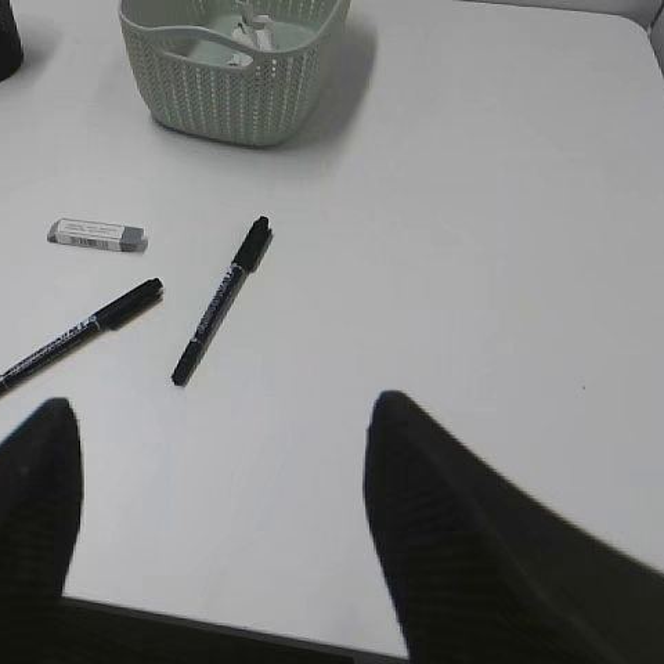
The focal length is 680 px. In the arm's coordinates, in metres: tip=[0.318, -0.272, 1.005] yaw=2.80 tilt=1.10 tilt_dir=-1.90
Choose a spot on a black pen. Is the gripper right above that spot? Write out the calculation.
Black pen: pixel (125, 307)
Going straight down, the gripper lands: below the image
Offset right in the image ≈ -0.063 m
Offset up in the image ≈ 0.203 m
Image right, in the arm's axes = (cos(yaw), sin(yaw)) = (cos(2.80), sin(2.80)) = (-0.942, 0.335)
Image up, in the arm's axes = (-sin(yaw), cos(yaw)) = (-0.335, -0.942)
Move = offset right * image right + offset up * image up = -0.063 * (-0.942, 0.335) + 0.203 * (-0.335, -0.942) = (-0.009, -0.212) m
Goal = tip + move = (0.318, -0.272) + (-0.009, -0.212) = (0.309, -0.484) m
Distance to move = sqrt((-0.009)^2 + (-0.212)^2) = 0.212 m
Lined up (within 0.02 m)? 0.212 >= 0.02, so no
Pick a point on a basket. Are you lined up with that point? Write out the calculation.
Basket: pixel (253, 104)
Going straight down, the gripper lands: below the image
Offset right in the image ≈ 0.022 m
Offset up in the image ≈ 0.349 m
Image right, in the arm's axes = (cos(yaw), sin(yaw)) = (cos(2.80), sin(2.80)) = (-0.942, 0.335)
Image up, in the arm's axes = (-sin(yaw), cos(yaw)) = (-0.335, -0.942)
Move = offset right * image right + offset up * image up = 0.022 * (-0.942, 0.335) + 0.349 * (-0.335, -0.942) = (-0.138, -0.321) m
Goal = tip + move = (0.318, -0.272) + (-0.138, -0.321) = (0.180, -0.593) m
Distance to move = sqrt((-0.138)^2 + (-0.321)^2) = 0.349 m
Lined up (within 0.02 m)? 0.349 >= 0.02, so no
